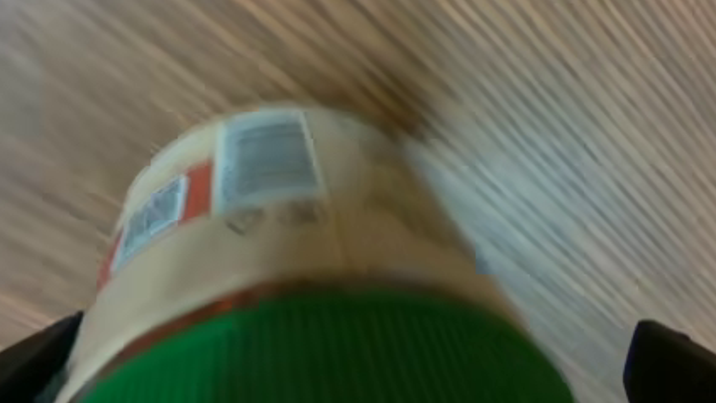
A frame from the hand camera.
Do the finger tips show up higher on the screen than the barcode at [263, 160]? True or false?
False
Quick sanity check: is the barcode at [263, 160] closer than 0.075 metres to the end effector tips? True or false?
True
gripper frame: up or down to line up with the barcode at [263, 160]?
Up
